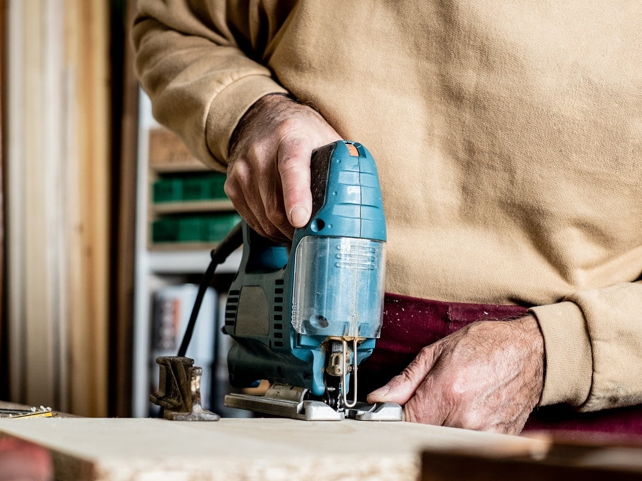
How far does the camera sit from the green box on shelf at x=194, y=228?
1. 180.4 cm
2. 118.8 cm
1
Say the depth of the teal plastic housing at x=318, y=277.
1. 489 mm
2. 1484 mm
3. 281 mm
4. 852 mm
4
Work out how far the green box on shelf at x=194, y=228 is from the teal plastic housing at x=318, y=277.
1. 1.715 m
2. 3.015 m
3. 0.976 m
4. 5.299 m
3
